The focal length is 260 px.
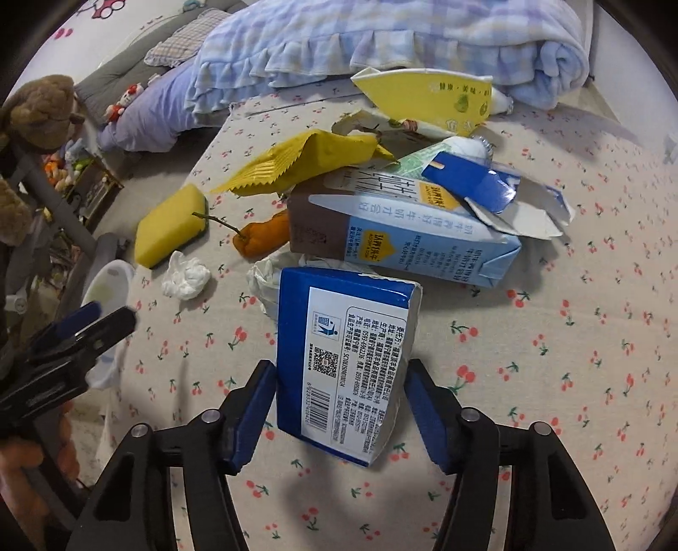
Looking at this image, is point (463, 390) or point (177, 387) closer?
point (463, 390)

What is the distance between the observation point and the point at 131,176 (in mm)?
1019

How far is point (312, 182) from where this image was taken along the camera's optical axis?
0.116m

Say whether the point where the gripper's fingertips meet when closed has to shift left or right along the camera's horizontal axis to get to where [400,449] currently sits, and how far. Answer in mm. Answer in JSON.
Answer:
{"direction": "right", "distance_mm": 33}

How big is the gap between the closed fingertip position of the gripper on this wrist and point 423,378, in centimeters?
4.5

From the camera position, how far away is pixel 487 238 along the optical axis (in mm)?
111

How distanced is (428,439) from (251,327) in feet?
0.453

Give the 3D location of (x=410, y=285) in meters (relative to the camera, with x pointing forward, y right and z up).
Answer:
(0.096, 0.026, 0.005)

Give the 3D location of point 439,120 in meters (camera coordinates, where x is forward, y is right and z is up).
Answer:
(0.183, 0.088, 0.160)

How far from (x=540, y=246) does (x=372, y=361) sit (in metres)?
0.160

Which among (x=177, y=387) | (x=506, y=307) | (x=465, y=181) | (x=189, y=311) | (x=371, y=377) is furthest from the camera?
(x=189, y=311)

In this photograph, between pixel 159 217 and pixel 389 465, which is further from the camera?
pixel 159 217

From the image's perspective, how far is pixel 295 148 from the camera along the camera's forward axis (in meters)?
0.088

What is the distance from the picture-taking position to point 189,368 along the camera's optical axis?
0.175 meters

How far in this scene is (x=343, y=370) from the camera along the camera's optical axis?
0.105m

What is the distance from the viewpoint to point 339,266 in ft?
0.428

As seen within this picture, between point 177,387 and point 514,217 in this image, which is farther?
point 177,387

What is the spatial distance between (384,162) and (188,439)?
0.182 meters

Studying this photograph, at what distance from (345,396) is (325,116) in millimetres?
291

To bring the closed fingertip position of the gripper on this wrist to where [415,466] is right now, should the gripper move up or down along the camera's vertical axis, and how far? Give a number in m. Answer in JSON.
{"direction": "down", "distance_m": 0.061}

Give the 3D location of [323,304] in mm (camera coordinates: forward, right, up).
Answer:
(102, -7, -2)

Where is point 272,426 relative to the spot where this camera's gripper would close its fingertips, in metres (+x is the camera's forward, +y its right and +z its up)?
(0.020, -0.045, -0.045)

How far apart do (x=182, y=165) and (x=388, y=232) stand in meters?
1.136

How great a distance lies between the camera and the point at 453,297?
6.11 inches

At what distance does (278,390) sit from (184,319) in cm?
12.5

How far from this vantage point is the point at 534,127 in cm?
19.1

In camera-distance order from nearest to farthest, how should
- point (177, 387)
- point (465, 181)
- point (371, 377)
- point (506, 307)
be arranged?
point (371, 377) < point (465, 181) < point (506, 307) < point (177, 387)
